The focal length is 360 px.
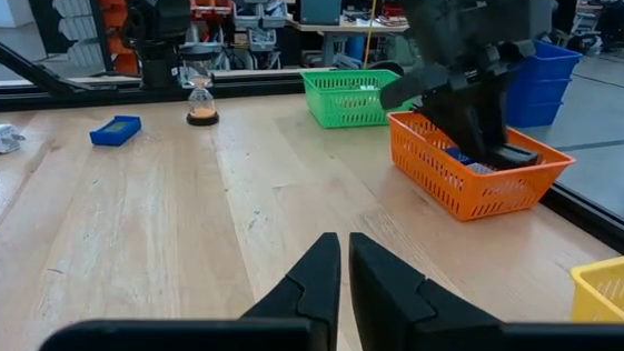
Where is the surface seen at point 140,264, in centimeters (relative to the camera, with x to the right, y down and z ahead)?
(-12.7, 6.6, 26.4)

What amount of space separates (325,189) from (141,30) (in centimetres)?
37.7

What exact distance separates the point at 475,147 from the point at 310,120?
26.1cm

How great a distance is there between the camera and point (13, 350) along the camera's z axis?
0.201 metres

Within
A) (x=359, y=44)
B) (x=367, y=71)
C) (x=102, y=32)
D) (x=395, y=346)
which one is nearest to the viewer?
(x=395, y=346)

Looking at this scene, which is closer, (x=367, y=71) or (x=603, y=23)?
(x=367, y=71)

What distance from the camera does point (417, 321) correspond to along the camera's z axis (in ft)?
0.189

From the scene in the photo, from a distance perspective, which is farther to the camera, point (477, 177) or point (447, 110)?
point (447, 110)

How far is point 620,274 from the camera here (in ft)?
0.669

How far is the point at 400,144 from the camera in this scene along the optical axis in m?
0.396

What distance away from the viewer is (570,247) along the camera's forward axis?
0.993 feet

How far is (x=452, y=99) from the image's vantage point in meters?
0.327

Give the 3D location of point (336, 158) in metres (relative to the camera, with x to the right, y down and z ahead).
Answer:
(0.029, -0.021, 0.435)

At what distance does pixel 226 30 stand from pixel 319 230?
2047 millimetres

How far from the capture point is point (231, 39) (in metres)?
2.125

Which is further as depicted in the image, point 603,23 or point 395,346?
point 603,23

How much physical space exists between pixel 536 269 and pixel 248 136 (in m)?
0.352

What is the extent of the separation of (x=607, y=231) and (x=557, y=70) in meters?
2.970

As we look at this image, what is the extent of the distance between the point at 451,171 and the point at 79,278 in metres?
0.308

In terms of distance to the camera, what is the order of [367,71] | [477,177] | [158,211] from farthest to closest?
[367,71], [158,211], [477,177]

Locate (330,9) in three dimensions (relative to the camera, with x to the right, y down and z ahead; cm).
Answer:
(10.6, -94.3, 206.7)

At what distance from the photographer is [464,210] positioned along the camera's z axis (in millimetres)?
321

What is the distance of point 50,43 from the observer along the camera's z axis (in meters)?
3.114
